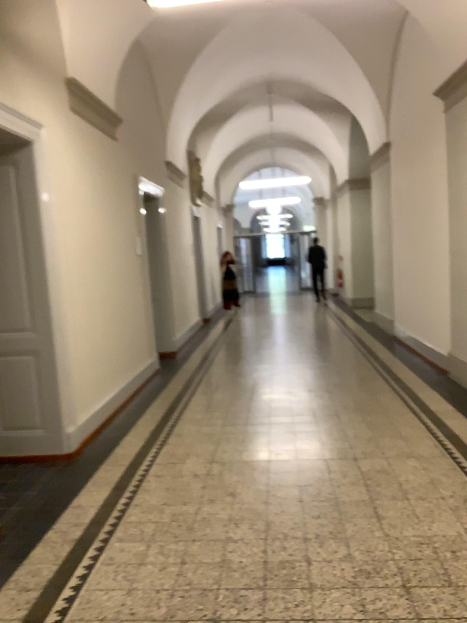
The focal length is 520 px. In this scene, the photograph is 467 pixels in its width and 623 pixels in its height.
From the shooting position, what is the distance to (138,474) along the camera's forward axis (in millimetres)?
3547

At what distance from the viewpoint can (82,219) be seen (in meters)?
4.58

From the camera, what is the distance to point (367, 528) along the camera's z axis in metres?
2.70

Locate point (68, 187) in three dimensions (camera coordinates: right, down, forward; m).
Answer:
(-1.38, -1.01, 4.34)

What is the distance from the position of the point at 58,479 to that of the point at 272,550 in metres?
1.72

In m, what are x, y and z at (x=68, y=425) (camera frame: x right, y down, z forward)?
(-1.28, 0.90, 4.03)

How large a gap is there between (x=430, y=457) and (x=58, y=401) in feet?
8.86

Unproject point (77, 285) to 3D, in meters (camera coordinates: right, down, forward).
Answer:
(-1.33, -0.21, 4.44)

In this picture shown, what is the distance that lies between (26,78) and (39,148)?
0.49m

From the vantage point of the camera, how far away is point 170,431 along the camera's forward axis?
4379 mm

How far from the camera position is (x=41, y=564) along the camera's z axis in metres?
2.56

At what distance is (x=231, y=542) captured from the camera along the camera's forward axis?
2.63 meters

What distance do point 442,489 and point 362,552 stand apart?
0.87m

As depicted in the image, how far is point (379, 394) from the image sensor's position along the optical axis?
16.4ft

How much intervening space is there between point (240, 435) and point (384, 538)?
67.7 inches

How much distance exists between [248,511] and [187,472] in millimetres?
705

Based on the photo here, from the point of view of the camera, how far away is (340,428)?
4195 millimetres

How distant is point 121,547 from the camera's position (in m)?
2.66
